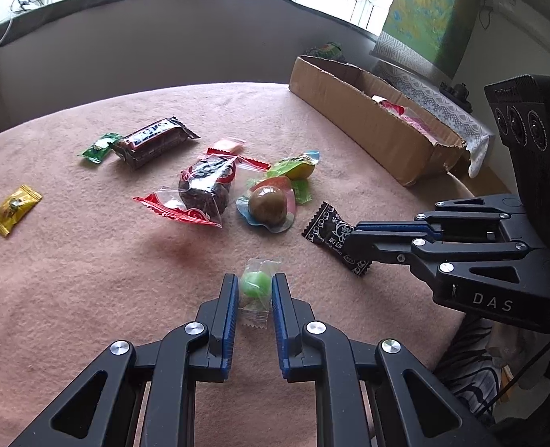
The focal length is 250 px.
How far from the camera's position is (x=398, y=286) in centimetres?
15.8

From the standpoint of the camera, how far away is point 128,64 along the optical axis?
0.49 metres

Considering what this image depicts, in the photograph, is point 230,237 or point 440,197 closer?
point 230,237

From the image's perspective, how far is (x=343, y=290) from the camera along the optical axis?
0.476 ft

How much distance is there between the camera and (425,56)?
1132mm

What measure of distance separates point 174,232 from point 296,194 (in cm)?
9.6

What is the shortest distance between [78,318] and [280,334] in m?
0.10

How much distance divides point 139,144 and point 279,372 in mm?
182

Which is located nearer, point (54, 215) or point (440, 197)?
point (54, 215)

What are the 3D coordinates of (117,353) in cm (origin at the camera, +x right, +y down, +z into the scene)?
(-4.8, 4.2, 5.8)

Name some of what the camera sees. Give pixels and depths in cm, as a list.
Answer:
- long brown cardboard box [371,128]: 25.6 cm

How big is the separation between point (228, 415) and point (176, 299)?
64 mm

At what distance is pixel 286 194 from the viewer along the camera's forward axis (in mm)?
180

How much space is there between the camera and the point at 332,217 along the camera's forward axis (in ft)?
0.53

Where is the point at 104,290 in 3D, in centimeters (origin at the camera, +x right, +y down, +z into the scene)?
(-9.0, 3.6, 10.5)

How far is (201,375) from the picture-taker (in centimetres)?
6.6

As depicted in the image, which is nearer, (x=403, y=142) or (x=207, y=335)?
(x=207, y=335)

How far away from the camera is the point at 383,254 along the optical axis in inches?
5.06
